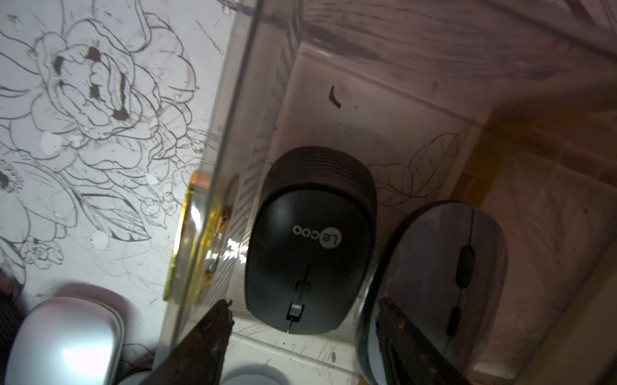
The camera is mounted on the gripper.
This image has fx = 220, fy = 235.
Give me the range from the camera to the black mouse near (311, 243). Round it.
10cm
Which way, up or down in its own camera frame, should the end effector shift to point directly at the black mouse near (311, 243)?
Up
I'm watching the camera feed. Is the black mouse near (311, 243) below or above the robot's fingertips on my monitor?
Above
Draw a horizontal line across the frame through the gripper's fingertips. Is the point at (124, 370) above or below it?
Below
